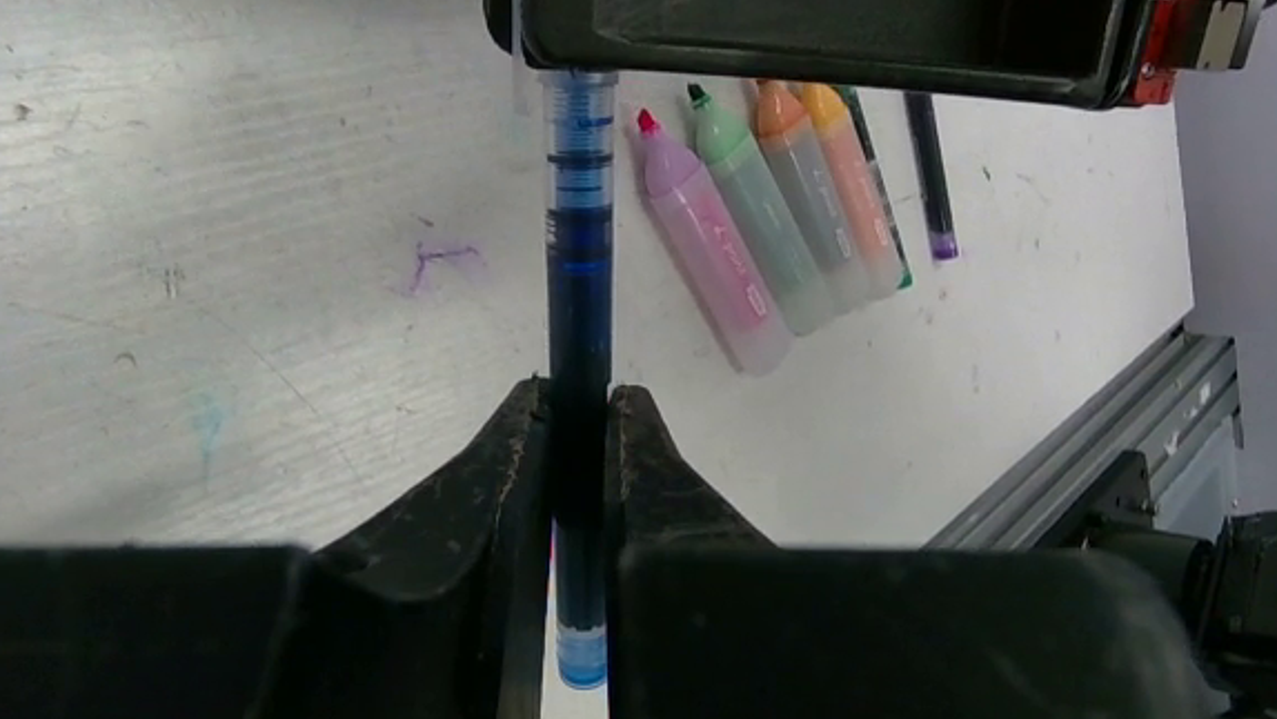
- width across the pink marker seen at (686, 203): 22 mm
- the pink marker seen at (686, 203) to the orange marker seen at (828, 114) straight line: 84 mm
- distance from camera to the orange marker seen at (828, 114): 332 mm
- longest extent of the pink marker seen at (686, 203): 102 mm
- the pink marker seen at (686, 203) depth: 285 mm
